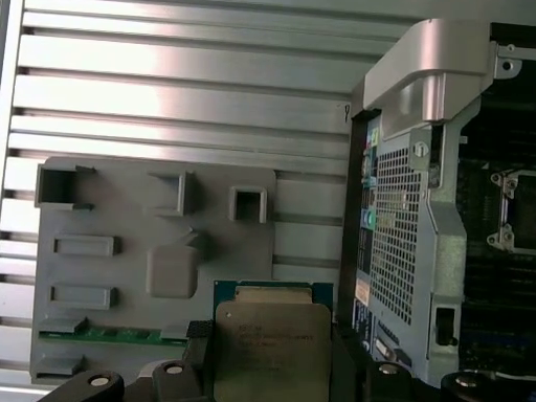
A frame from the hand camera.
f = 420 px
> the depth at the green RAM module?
About 36.4 cm.
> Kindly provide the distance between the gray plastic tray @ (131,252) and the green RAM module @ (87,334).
About 7.9 cm.
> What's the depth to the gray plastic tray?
About 38.5 cm.
